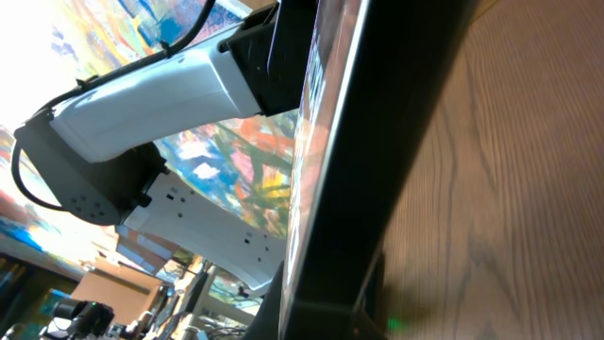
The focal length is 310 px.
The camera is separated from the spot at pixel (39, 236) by 348.6cm.
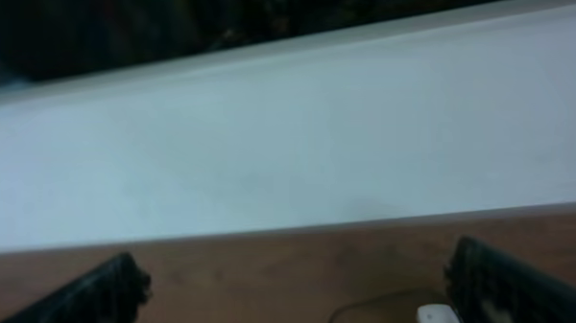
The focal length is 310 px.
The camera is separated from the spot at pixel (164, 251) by 70.2cm.
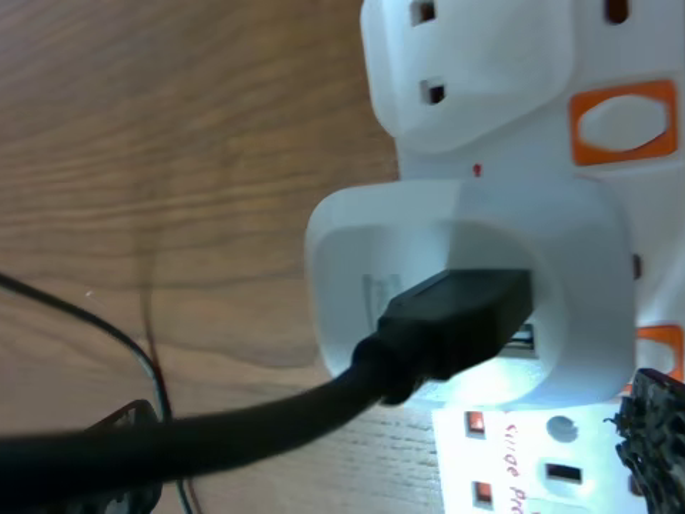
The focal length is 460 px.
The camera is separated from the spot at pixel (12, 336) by 31.5cm.
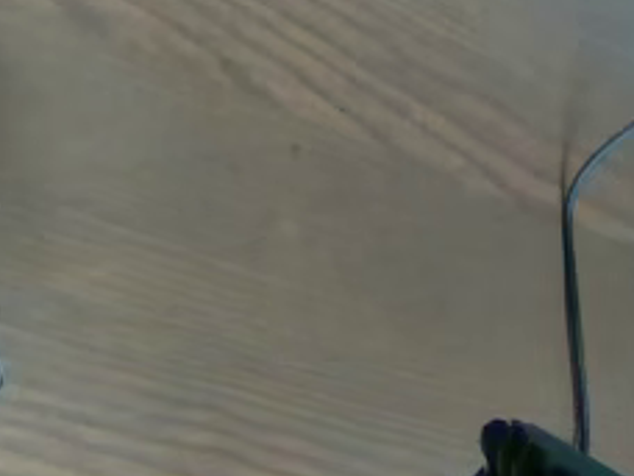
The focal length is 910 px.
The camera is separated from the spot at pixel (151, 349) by 35.7cm.
